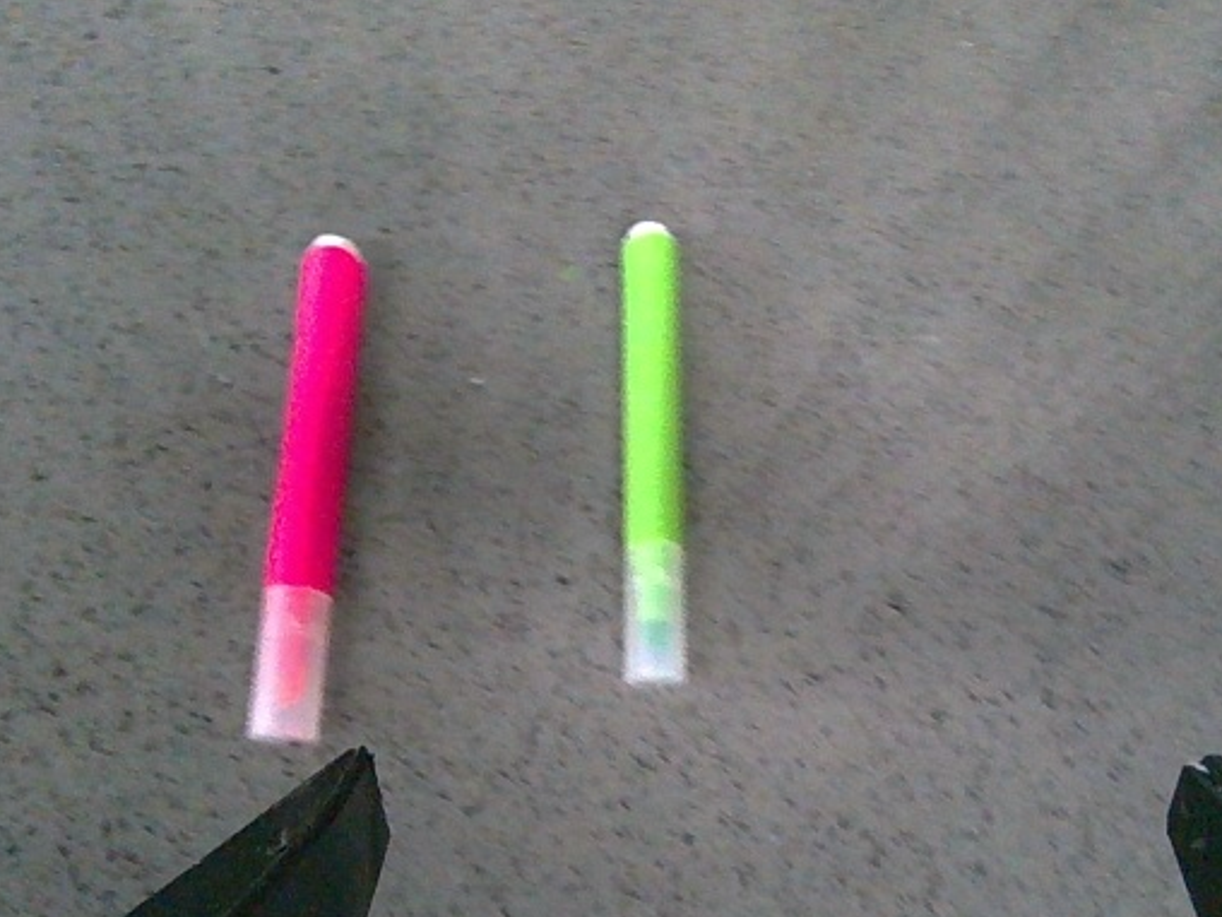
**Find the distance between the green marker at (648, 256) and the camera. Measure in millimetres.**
269

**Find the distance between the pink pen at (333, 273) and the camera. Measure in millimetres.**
247

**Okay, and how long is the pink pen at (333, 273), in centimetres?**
12.9

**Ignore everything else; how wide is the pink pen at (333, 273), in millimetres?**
16

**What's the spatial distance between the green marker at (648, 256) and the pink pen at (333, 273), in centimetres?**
8.5

